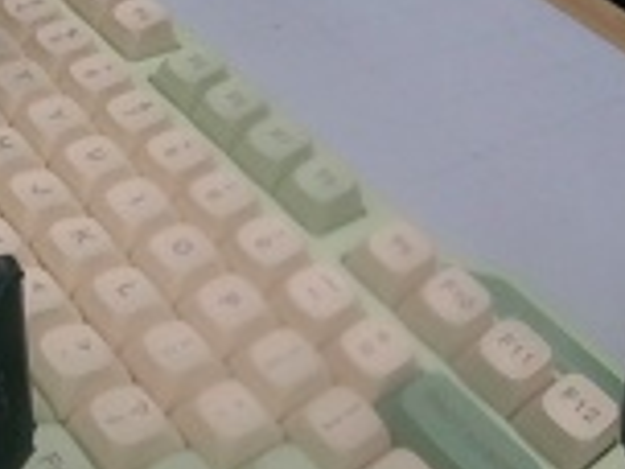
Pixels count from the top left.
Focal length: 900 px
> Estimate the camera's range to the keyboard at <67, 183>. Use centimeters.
Roughly 22.4 centimeters from the viewpoint.
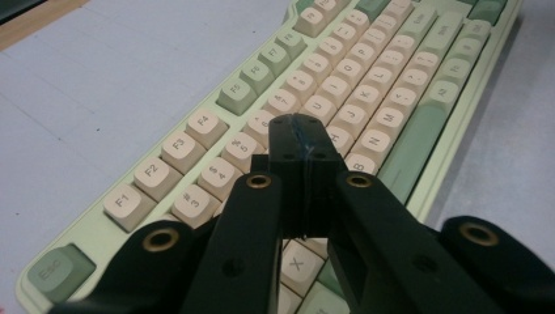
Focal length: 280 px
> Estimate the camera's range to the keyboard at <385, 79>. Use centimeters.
Roughly 17.3 centimeters from the viewpoint.
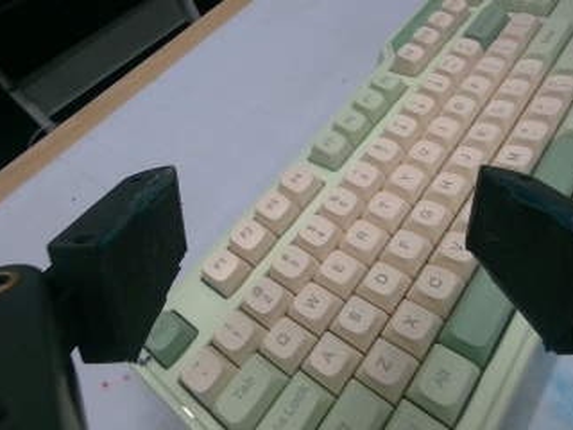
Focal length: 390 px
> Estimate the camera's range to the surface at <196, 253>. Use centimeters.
Roughly 23.9 centimeters from the viewpoint.
